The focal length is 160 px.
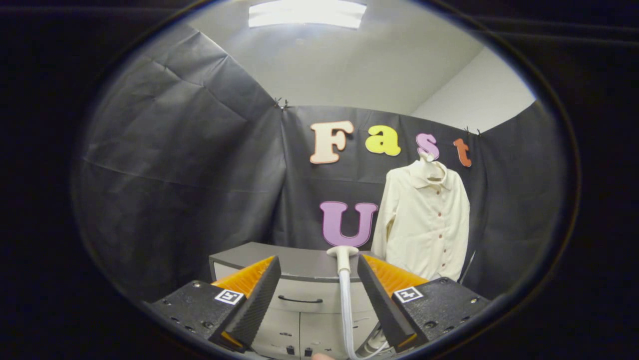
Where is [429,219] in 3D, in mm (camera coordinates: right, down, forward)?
(394, 139, 503)

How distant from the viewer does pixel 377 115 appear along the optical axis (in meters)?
1.05

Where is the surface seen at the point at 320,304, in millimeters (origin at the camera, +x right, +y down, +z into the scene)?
(-7, 333, 301)

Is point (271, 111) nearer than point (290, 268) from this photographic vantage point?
No

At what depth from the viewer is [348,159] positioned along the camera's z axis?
3.061 ft

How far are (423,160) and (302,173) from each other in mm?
636

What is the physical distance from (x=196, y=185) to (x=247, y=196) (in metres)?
0.26

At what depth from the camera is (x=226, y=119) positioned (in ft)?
1.72

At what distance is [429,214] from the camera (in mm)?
509

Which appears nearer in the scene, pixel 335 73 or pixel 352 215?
pixel 352 215

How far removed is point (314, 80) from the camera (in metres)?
1.95

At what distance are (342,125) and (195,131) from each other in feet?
2.75

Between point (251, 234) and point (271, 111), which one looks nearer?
point (251, 234)

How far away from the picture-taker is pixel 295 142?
0.97 metres

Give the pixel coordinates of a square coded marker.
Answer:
(229, 297)

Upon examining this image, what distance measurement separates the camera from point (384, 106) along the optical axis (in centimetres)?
250.9

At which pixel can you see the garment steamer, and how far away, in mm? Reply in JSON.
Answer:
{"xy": [343, 260], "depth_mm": 378}

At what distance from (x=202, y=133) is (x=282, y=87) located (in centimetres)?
227.4

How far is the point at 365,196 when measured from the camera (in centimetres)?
86.9
